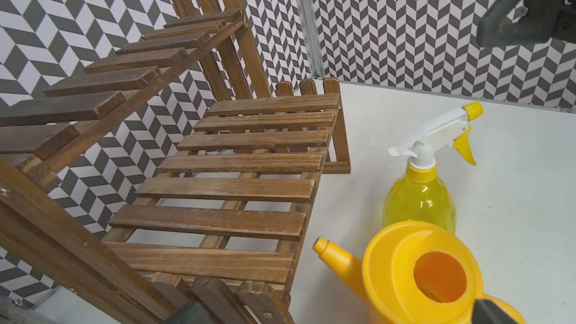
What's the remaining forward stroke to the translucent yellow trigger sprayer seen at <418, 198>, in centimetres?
18.3 cm.

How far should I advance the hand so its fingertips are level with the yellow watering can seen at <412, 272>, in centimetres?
9.5 cm.

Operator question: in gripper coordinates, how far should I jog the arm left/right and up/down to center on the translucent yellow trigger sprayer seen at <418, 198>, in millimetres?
Right: 117 mm and down: 92 mm.

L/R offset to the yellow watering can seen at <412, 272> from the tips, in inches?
Right: 3.2 in.

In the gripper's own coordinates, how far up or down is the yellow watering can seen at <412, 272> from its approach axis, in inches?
Down: 3.8 in.

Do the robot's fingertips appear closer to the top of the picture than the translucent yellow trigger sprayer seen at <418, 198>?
No.

